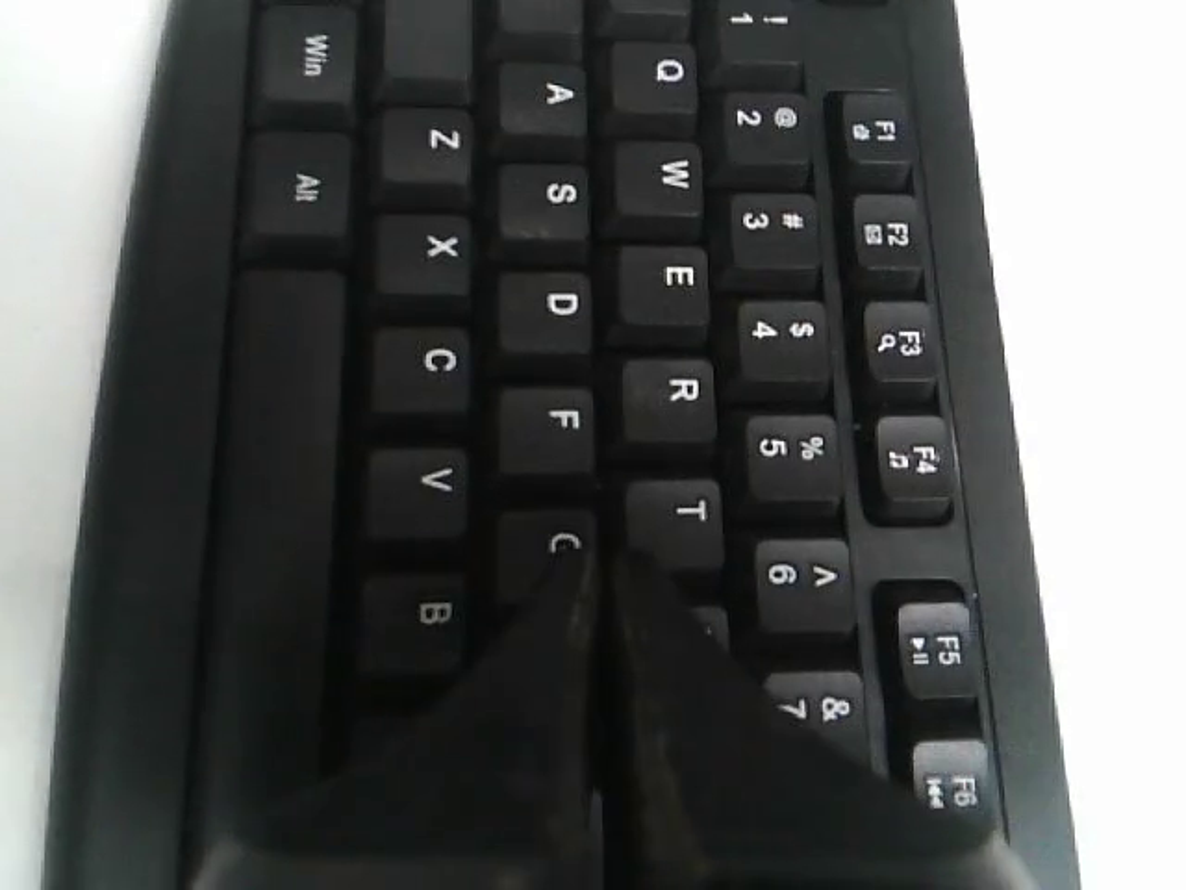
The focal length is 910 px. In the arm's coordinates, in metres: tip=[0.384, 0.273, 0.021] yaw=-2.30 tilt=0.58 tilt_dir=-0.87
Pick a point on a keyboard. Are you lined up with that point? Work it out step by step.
Keyboard: at (501, 286)
Spot straight below the gripper: (593, 659)
Offset right in the image ≈ -0.015 m
Offset up in the image ≈ 0.057 m
Image right, in the arm's axes = (cos(yaw), sin(yaw)) = (cos(-2.30), sin(-2.30)) = (-0.666, -0.746)
Image up, in the arm's axes = (-sin(yaw), cos(yaw)) = (0.746, -0.666)
Move = offset right * image right + offset up * image up = -0.015 * (-0.666, -0.746) + 0.057 * (0.746, -0.666) = (0.053, -0.027) m
Target = tip + move = (0.384, 0.273) + (0.053, -0.027) = (0.437, 0.246) m
Distance to move = sqrt(0.053^2 + (-0.027)^2) = 0.059 m
Lined up (within 0.02 m)? 0.059 >= 0.02, so no
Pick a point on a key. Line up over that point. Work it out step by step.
Key: at (299, 171)
Spot straight below the gripper: (593, 659)
Offset right in the image ≈ -0.048 m
Offset up in the image ≈ 0.075 m
Image right, in the arm's axes = (cos(yaw), sin(yaw)) = (cos(-2.30), sin(-2.30)) = (-0.666, -0.746)
Image up, in the arm's axes = (-sin(yaw), cos(yaw)) = (0.746, -0.666)
Move = offset right * image right + offset up * image up = -0.048 * (-0.666, -0.746) + 0.075 * (0.746, -0.666) = (0.088, -0.014) m
Target = tip + move = (0.384, 0.273) + (0.088, -0.014) = (0.472, 0.259) m
Distance to move = sqrt(0.088^2 + (-0.014)^2) = 0.089 m
Lined up before moving (within 0.02 m)? 0.089 >= 0.02, so no
